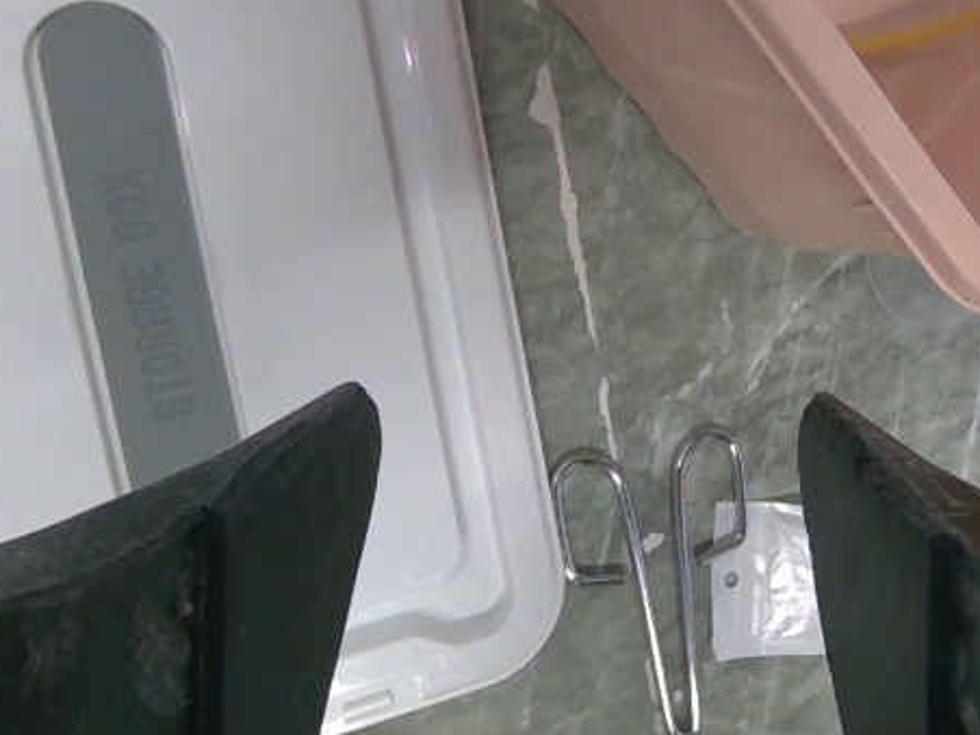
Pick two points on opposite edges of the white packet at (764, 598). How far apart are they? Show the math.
Physical span ≈ 5.9 cm
Edge pixels: (759, 503), (768, 655)
Span in the image = √((768 - 759)² + (655 - 503)²) = 152 px
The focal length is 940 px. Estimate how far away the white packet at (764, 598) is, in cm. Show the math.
Depth = focal length × physical span / span in the image = 940 × 5.9 / 152 = 36.5 cm
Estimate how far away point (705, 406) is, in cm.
35.3
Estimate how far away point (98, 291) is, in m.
0.265
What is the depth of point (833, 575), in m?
0.123
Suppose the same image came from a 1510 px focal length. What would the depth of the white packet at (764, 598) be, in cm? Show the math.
Depth = focal length × physical span / span in the image = 1510 × 5.9 / 152 = 58.6 cm
